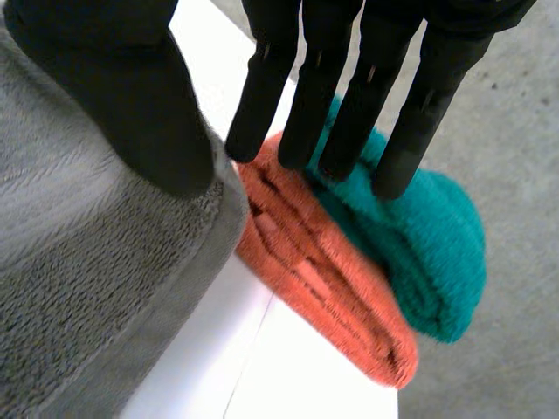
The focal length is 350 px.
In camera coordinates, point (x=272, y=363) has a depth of 0.201m.
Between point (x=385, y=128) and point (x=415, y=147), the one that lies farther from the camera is point (x=385, y=128).
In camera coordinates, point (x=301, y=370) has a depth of 0.213m.
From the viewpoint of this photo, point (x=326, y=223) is 0.228m away.
